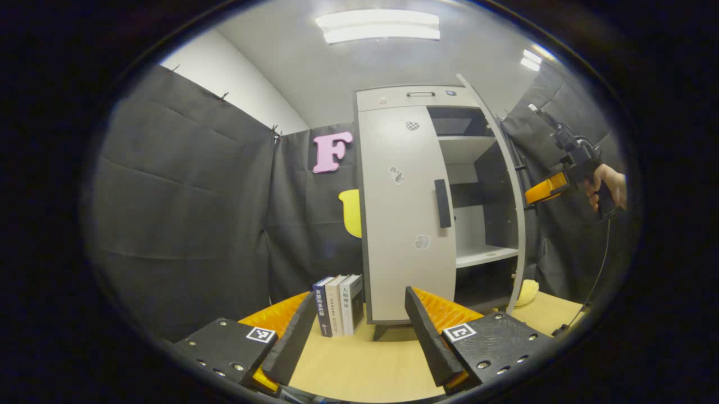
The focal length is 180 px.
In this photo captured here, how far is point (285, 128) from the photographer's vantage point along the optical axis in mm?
2003

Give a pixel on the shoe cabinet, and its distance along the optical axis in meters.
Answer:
(415,207), 0.490 meters

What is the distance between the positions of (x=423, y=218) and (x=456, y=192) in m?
0.41

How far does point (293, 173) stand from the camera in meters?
1.19

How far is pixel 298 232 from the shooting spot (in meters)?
1.10

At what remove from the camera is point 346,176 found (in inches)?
44.29

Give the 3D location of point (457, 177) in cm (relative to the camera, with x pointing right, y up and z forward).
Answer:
(47.7, 15.2, 76.1)

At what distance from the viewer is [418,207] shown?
48.8 centimetres

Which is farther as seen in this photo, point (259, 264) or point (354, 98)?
point (259, 264)

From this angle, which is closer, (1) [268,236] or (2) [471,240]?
(2) [471,240]

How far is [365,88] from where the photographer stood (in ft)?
2.02

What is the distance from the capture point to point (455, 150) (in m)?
0.61

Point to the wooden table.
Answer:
(359,365)

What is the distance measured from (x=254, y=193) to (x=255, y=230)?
27.2cm

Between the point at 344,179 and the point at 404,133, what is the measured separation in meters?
0.64

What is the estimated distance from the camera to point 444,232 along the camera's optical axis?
458 millimetres

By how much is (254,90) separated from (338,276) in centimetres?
213.2

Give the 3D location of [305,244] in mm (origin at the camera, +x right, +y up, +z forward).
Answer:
(-339, -291, 1088)

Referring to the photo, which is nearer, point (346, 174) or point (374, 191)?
point (374, 191)
